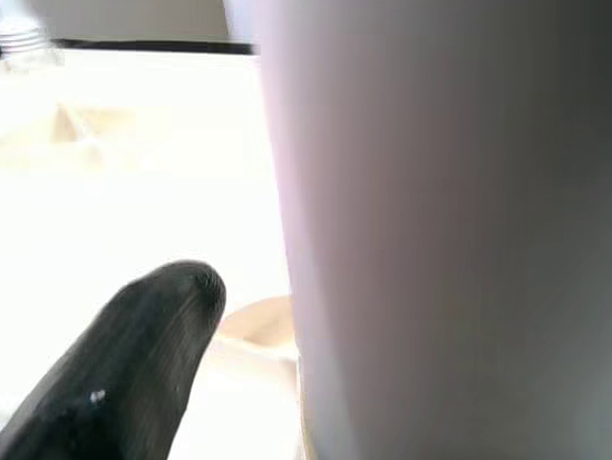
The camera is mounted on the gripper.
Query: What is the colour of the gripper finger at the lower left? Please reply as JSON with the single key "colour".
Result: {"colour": "black"}
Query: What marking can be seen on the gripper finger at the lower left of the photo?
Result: A small pale speck
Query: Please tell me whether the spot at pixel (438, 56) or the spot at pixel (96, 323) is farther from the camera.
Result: The spot at pixel (96, 323), I'd say.
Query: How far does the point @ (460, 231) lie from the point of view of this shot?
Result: Around 2.0 inches.
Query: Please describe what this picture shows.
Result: A wrist-level view shows a gripper finger at the lower left, a large blurred grey object filling the right side, and a tan item partly hidden behind it on a bright white surface.
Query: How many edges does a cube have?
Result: A cube has twelve edges.
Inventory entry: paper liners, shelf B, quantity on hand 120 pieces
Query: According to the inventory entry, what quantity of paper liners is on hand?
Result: 120 pieces
